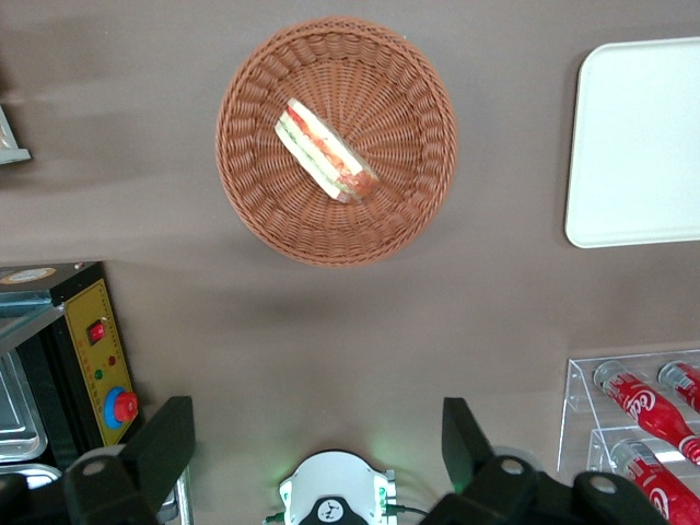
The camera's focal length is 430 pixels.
Prompt: depth of the spot at pixel (538, 113)
Response: 563 mm from the camera.

Prompt: depth of the spot at pixel (92, 214)
Response: 587 mm from the camera.

Prompt: depth of the sandwich at (327, 151)
Response: 471 mm from the camera.

Prompt: depth of the basket at (405, 209)
Response: 569 mm from the camera.

Prompt: depth of the tray at (640, 143)
Response: 577 mm from the camera.

